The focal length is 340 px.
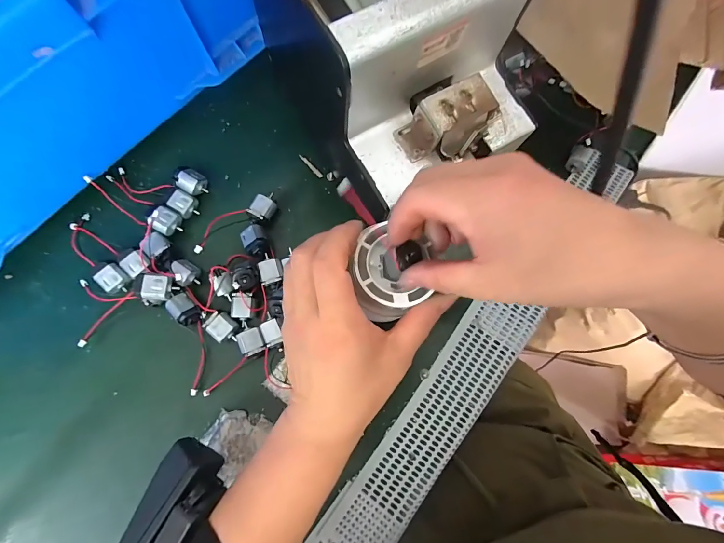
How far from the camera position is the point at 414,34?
6.73 inches

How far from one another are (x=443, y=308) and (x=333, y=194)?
15.1 cm

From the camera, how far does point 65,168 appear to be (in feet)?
0.829

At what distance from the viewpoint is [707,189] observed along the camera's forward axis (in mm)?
688

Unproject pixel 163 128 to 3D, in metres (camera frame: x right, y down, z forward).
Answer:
(-0.173, -0.125, 0.299)

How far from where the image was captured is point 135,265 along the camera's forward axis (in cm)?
26.8

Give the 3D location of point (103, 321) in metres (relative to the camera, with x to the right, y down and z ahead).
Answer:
(-0.200, 0.039, 0.266)

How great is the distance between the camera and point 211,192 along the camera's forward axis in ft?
0.967

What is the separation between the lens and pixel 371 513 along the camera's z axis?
25.5 centimetres

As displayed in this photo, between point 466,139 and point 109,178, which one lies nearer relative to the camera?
point 466,139

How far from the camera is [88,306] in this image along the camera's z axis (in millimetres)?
273

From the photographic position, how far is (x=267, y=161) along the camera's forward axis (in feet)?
1.007

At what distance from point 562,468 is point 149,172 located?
44.0 cm

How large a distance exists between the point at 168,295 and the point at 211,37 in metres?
0.200

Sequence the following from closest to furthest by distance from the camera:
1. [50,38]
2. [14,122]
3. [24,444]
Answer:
[50,38] < [14,122] < [24,444]

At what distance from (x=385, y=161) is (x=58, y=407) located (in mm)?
307

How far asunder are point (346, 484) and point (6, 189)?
316 mm

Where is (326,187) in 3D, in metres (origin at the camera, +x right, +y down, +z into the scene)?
(-0.031, -0.074, 0.303)

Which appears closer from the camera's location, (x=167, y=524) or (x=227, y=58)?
(x=167, y=524)

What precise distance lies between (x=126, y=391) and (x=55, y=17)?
24.2 cm

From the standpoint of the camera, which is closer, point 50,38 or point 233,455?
point 50,38

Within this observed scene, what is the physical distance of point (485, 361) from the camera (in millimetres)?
279

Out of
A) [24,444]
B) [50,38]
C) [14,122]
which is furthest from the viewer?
[24,444]
